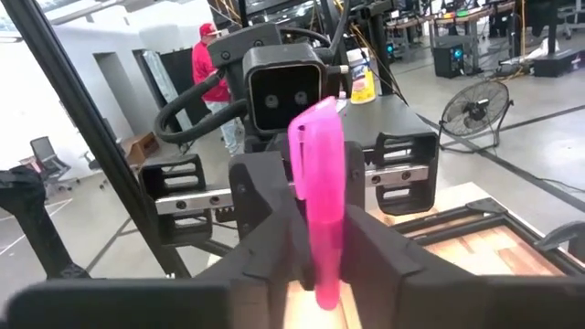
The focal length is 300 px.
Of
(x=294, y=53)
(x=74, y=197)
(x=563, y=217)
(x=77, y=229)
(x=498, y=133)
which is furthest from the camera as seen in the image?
(x=74, y=197)

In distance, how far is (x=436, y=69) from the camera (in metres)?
4.970

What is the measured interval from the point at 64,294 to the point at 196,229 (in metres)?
0.165

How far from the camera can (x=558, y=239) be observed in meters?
0.537

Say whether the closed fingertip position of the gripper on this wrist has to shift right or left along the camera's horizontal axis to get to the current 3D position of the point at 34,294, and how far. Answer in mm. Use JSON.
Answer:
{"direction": "left", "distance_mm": 41}

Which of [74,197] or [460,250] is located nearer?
[460,250]

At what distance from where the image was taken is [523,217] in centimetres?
177.2

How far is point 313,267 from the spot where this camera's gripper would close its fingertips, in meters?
0.020

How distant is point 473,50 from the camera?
4.453m

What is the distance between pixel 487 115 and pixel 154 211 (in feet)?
9.688

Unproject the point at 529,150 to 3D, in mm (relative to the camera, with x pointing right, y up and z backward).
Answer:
(1939, 128, -2362)

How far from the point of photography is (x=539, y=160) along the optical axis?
2.204 meters

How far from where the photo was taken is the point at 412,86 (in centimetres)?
493.0

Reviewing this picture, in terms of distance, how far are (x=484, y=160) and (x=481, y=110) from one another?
1.419 feet

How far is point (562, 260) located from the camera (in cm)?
51.7

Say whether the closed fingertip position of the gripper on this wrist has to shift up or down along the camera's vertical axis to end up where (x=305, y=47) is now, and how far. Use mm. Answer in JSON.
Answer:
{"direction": "up", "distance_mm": 95}

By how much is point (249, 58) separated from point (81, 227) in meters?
4.116

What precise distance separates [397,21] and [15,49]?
6813 mm

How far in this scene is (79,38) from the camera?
4913 millimetres

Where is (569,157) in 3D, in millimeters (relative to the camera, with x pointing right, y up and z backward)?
(2041, 63, -2138)

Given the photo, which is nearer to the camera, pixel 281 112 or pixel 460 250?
pixel 281 112

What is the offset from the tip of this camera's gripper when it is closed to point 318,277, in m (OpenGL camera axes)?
(0.000, -0.023, -0.002)

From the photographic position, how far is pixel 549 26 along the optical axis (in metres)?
3.628

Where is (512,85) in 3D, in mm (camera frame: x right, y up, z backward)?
(2804, 1017, -3682)

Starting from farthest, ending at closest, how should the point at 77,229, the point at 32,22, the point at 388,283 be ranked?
the point at 77,229, the point at 32,22, the point at 388,283

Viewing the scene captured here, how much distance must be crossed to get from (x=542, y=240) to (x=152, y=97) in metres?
6.047

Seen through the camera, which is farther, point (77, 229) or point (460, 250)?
point (77, 229)
